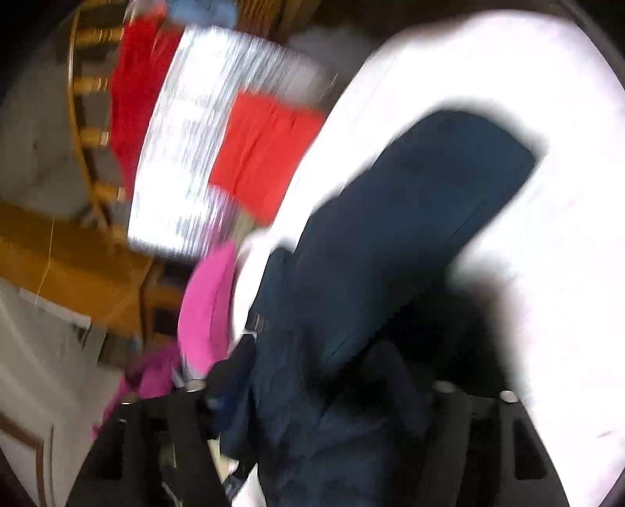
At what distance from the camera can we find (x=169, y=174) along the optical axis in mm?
760

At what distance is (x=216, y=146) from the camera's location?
0.750m

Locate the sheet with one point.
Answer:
(566, 194)

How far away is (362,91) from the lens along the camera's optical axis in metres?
0.322

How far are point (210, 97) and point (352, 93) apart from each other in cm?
57.4

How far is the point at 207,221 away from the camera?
0.946 meters

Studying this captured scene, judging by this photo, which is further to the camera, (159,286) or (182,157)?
(159,286)

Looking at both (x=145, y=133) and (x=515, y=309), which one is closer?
(x=515, y=309)

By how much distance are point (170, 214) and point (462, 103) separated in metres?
1.052

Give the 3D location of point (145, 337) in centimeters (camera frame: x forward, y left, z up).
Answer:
(97.9, 88.9, -33.7)

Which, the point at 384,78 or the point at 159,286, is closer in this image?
the point at 384,78

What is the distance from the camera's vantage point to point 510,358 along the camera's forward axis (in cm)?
9.2

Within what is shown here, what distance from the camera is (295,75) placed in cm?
62.2

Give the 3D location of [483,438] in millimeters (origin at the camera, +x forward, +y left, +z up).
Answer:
(48, -54, -54)

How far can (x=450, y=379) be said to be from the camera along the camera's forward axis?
113 millimetres

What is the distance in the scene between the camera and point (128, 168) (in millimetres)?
676

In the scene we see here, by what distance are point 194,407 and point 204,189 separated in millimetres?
964

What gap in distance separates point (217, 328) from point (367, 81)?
686 millimetres
